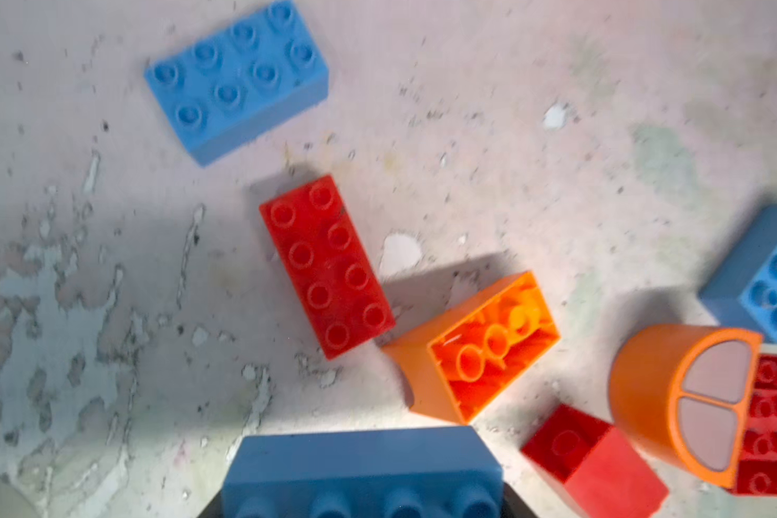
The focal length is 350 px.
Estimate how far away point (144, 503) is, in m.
0.15
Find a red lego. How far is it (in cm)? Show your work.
Pixel: (307, 220)
Edges: (293, 190), (363, 342)
Size in pixels = √((363 - 293)² + (342 - 190)²) = 167 px
True size ≈ 6.2 cm
Depth = focal length × true size / size in pixels = 350 × 6.2 / 167 = 13.0 cm
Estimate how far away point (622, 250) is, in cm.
17.8
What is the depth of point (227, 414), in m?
0.15
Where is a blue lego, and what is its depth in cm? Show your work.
Pixel: (251, 76)
Edges: (168, 120), (312, 41)
Size in pixels = √((312 - 168)² + (120 - 41)²) = 164 px
True size ≈ 6.2 cm
Depth = focal length × true size / size in pixels = 350 × 6.2 / 164 = 13.2 cm
